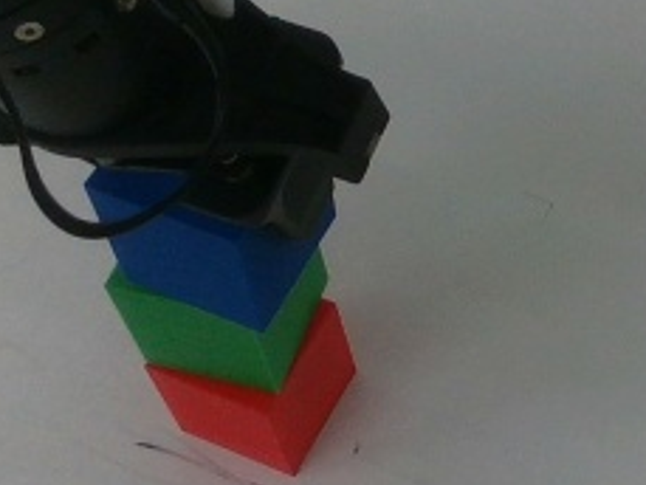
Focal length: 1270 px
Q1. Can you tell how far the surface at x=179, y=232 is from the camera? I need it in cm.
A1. 36.2 cm

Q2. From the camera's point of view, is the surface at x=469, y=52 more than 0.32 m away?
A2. yes

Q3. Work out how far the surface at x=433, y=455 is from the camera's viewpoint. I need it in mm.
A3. 476 mm

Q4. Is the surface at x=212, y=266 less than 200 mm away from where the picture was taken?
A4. no

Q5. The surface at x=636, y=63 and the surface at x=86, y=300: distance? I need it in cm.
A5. 26.8 cm

